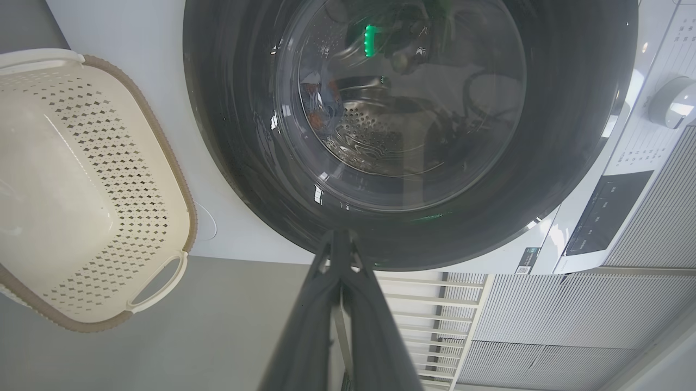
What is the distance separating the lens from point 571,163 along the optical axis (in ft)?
0.936

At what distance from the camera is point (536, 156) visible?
0.306 metres

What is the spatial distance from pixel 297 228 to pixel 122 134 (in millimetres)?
278

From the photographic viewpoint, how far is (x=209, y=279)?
0.639m

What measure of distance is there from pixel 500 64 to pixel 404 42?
11.1 centimetres

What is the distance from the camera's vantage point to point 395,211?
39.4 cm

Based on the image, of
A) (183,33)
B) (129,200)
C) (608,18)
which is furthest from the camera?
(129,200)

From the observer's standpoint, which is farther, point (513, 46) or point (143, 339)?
point (143, 339)

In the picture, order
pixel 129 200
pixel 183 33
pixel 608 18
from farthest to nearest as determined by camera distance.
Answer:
pixel 129 200, pixel 183 33, pixel 608 18

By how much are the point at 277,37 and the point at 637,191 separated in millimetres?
530

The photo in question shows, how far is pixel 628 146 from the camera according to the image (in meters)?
0.318

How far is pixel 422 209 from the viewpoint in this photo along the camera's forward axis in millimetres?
384

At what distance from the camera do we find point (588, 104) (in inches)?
10.05

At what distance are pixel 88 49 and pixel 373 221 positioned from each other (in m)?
0.460

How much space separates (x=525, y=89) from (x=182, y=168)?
49.2cm

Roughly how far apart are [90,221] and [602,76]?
65.1 cm

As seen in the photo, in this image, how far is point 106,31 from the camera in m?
0.328

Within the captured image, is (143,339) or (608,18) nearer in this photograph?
(608,18)

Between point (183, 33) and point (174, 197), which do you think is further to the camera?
point (174, 197)

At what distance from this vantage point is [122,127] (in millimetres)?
361

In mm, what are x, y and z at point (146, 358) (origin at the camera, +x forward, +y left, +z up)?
(462, 357, -308)

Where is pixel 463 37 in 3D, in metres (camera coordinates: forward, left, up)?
(0.297, -0.133, 0.170)

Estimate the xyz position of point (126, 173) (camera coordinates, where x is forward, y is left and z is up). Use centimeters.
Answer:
(39.7, 33.1, 2.1)
